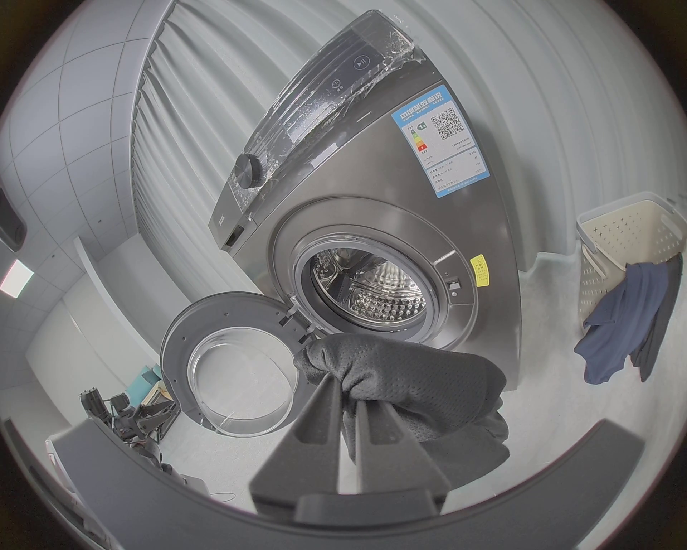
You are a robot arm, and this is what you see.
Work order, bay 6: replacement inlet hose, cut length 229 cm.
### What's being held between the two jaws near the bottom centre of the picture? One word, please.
Cloth

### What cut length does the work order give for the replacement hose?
The work order gives a cut length of 229 cm.

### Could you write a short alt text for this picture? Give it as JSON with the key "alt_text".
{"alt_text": "Fisheye view of a dark grey front-loading washing machine with its round door open, in front of pale curtains"}

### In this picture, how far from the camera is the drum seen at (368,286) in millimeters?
The z-distance from the camera to the drum seen at (368,286) is 719 millimetres.

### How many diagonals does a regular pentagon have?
Five diagonals

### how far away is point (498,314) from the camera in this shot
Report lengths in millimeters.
From where the picture was taken, point (498,314) is about 253 millimetres away.

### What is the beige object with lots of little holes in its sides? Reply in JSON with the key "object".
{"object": "laundry basket"}

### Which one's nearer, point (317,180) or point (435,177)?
In the comparison between point (317,180) and point (435,177), the closer to the camera is point (435,177).

